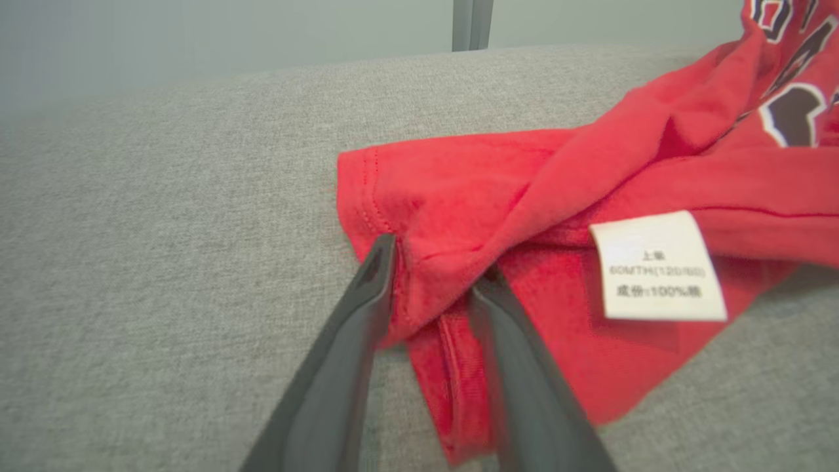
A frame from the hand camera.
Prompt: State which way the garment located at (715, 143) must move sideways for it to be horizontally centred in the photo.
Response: left

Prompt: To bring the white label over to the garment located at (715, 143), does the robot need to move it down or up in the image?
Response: up

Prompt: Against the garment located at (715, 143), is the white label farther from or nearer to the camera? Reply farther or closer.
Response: closer

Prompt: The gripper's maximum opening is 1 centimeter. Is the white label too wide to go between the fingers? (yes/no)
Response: Yes

